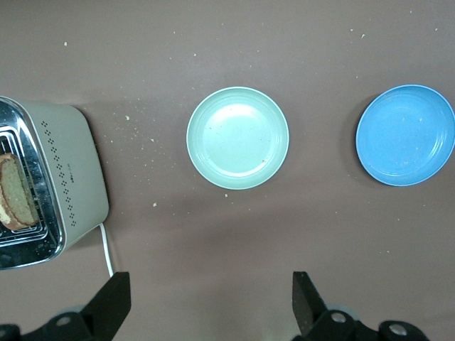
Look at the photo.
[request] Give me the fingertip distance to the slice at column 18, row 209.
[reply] 13.5 inches
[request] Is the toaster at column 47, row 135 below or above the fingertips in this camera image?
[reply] Above
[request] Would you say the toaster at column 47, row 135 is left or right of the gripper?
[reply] Left
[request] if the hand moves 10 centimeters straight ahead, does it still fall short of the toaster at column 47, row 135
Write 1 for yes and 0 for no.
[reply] 1
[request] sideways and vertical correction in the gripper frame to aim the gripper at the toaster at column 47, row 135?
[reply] 10.2 inches left and 3.8 inches up
